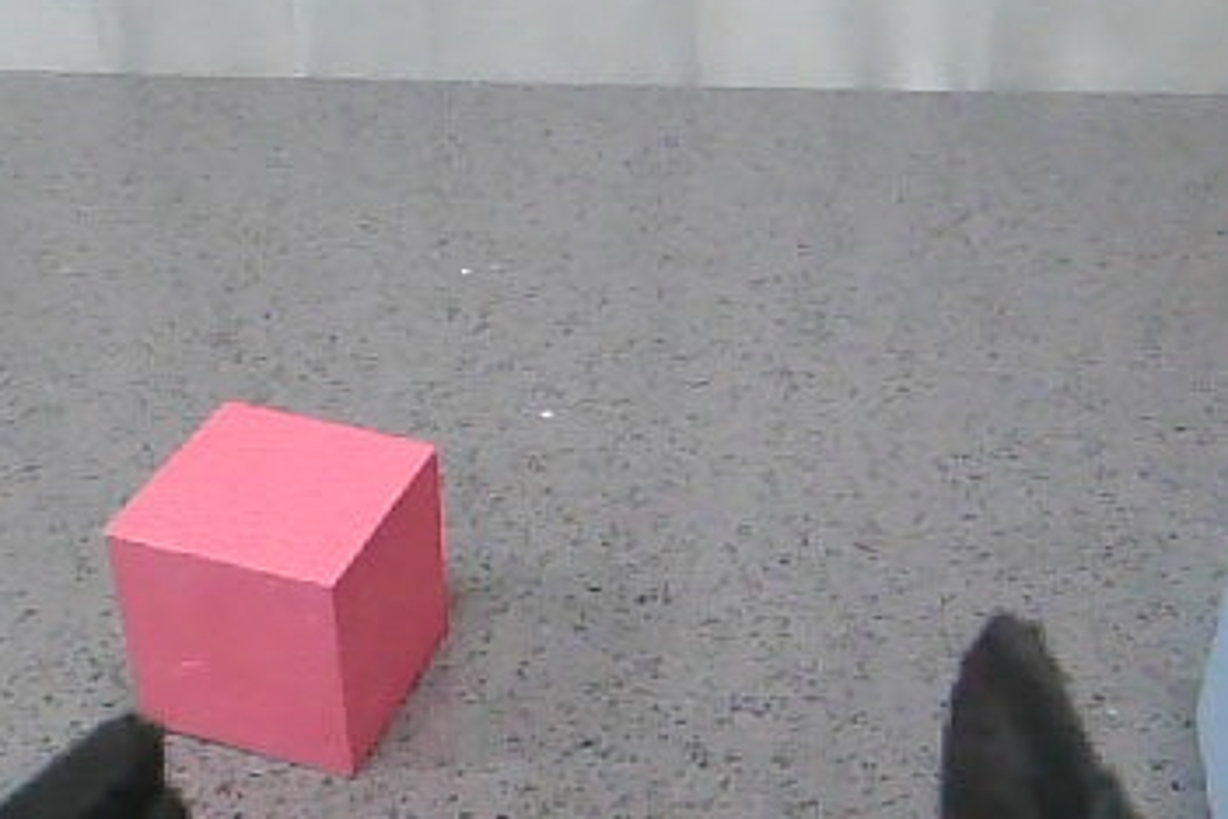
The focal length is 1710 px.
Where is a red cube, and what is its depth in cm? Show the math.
Position in the image: (278, 558)
Opposite edges: (240, 743), (312, 421)
Apparent size = sqrt((312 - 240)^2 + (743 - 421)^2) = 330 px
Physical size ≈ 8.2 cm
Distance from the camera = focal length * physical size / apparent size = 1710 * 8.2 / 330 = 42.5 cm
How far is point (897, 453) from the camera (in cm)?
53.3
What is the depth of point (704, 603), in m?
0.474
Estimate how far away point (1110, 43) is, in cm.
75.3
